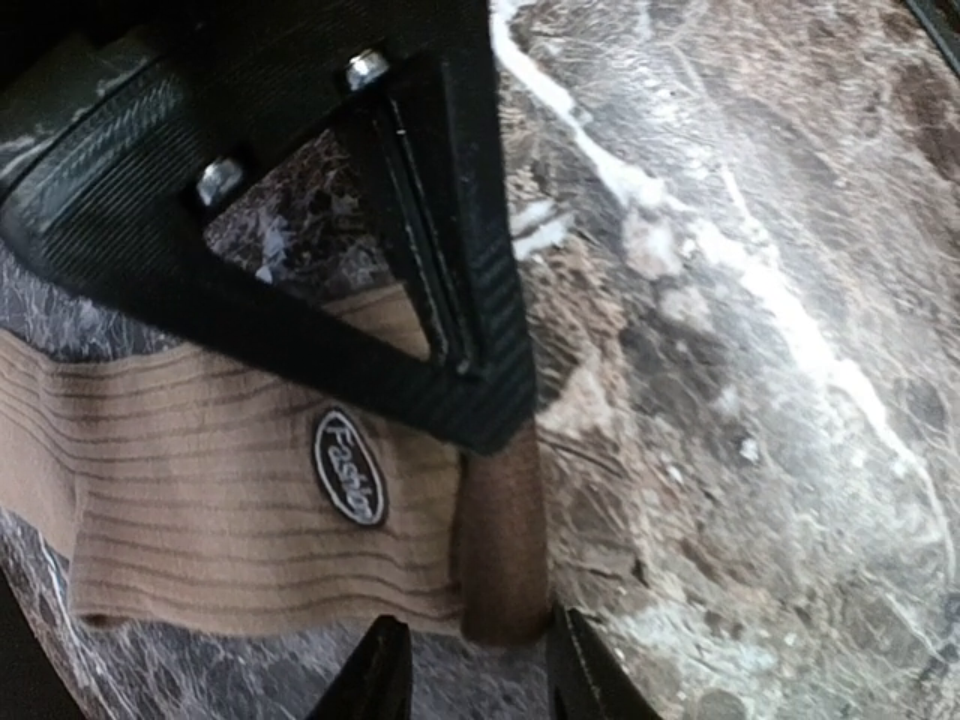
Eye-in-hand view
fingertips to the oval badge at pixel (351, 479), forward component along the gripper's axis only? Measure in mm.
20 mm
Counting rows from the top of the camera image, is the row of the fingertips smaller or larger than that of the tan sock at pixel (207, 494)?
larger
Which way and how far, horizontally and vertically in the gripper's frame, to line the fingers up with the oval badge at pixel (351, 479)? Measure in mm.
26 mm to the left and 24 mm up
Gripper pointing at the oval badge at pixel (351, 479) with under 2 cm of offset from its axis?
nope
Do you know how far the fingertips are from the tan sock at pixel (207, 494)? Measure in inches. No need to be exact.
3 in
